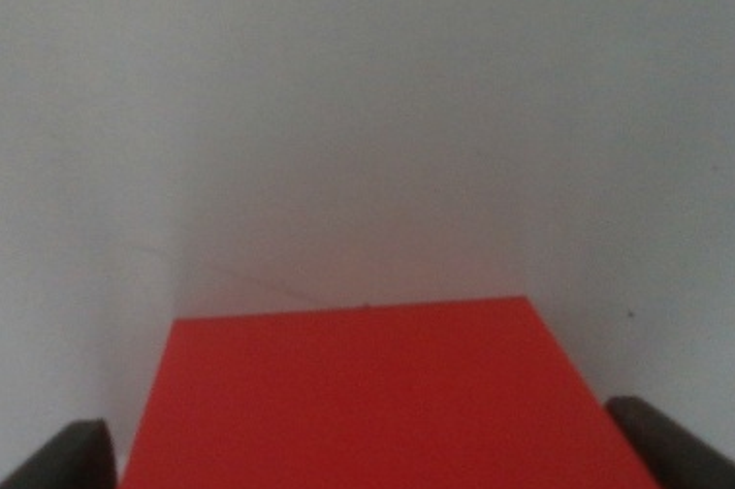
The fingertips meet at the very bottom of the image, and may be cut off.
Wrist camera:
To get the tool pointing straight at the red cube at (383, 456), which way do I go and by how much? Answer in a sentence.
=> The offset is 0.1cm to the right and 2.0cm up.
